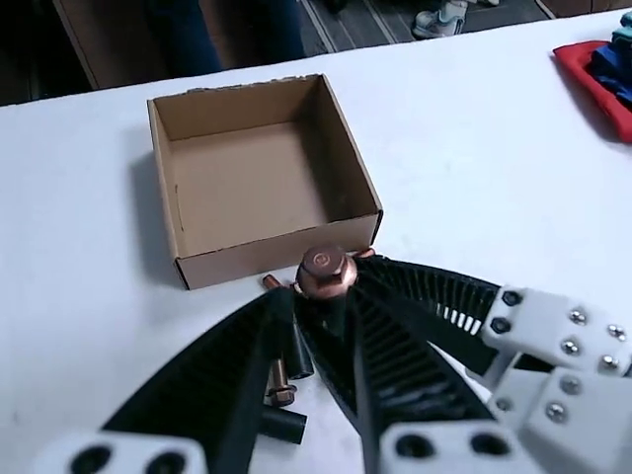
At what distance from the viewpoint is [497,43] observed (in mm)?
519

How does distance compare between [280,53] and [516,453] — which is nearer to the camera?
[516,453]

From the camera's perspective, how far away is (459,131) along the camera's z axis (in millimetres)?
445

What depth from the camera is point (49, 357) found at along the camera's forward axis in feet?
1.023

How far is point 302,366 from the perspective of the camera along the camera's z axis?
0.295 metres

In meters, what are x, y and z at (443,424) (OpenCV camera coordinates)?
(0.023, 0.033, 0.080)

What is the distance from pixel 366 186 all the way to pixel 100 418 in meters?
0.247

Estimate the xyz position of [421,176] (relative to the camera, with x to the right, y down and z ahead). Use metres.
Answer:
(0.097, -0.055, 0.413)

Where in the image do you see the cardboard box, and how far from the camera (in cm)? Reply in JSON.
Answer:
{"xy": [276, 252], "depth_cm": 32.8}

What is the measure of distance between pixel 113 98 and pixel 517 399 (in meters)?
0.454

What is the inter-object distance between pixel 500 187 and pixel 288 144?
20.0cm

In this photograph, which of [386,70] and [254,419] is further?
[386,70]

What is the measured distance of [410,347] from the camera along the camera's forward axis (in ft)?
0.342

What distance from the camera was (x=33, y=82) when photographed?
1.554 metres

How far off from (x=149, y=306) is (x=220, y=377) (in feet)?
0.853

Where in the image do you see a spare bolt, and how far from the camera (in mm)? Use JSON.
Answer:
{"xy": [277, 380], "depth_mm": 295}

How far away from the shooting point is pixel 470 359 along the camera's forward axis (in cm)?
14.0

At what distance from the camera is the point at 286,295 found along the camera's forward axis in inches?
5.08

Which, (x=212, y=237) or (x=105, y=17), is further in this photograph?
(x=105, y=17)
